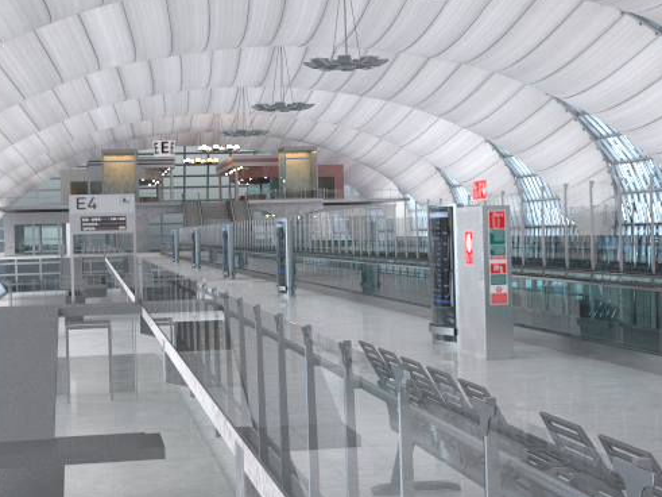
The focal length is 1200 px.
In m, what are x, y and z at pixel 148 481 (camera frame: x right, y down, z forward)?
(-4.87, 6.22, 31.98)

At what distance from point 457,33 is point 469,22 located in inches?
49.4

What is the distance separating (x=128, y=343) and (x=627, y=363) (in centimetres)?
3681

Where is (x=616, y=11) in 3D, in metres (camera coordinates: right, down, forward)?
(14.45, -11.97, 60.57)

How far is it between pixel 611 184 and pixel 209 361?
7.87m

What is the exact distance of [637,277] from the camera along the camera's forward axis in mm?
15835

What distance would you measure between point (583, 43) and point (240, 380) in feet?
186

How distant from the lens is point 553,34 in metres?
62.5

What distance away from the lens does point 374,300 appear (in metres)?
24.7

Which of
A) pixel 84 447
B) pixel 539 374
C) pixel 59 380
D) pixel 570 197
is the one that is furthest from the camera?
pixel 59 380

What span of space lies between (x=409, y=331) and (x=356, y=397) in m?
13.3

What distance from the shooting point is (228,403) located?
10.0 meters

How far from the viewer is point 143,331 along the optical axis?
94.6ft

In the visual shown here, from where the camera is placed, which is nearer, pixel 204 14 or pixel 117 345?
pixel 117 345

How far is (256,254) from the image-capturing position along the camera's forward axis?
42.7 meters

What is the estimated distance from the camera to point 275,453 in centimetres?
747

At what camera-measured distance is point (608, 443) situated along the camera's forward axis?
3.74 m

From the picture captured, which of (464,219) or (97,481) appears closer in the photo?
(464,219)

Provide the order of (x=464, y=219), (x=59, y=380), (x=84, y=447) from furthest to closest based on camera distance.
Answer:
(x=59, y=380), (x=84, y=447), (x=464, y=219)

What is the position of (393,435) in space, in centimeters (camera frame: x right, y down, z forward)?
(23, 70, 451)

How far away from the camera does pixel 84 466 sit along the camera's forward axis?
34285mm

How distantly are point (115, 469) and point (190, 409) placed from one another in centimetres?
1182

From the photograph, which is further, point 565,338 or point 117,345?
point 117,345
